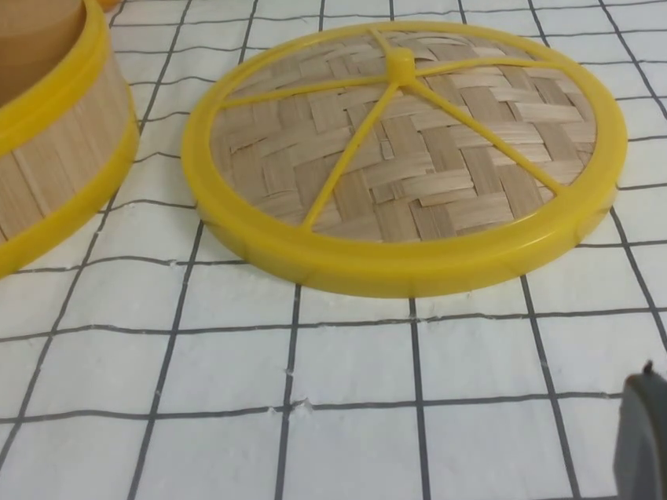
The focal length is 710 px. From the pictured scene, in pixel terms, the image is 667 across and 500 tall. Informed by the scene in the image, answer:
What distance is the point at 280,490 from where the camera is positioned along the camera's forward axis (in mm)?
239

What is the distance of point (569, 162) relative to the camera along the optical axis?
316mm

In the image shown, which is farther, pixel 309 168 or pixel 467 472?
pixel 309 168

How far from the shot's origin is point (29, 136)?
0.312 m

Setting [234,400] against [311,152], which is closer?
[234,400]

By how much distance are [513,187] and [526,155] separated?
0.022 m

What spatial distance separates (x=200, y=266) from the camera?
0.322m

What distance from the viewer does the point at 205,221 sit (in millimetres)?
341

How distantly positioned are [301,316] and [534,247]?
0.101m

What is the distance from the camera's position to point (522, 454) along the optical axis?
0.781 ft

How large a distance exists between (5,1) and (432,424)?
0.299m

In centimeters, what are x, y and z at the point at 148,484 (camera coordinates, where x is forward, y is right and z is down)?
(24.6, -6.2, 7.9)

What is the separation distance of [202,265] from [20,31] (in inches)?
5.88

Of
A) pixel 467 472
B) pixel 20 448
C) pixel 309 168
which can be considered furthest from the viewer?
pixel 309 168

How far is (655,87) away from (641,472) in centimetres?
36.6

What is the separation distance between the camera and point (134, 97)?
436 millimetres

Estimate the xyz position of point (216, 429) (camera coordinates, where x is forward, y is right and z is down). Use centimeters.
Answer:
(25.9, -4.2, 6.5)

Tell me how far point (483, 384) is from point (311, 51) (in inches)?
9.36

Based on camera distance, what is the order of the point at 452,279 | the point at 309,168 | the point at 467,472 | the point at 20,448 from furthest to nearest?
the point at 309,168
the point at 452,279
the point at 20,448
the point at 467,472

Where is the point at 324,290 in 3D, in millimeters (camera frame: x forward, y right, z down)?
(304, -4, 17)

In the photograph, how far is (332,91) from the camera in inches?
14.18

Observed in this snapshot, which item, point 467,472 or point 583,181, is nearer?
point 467,472

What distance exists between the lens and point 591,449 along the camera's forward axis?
0.776 feet
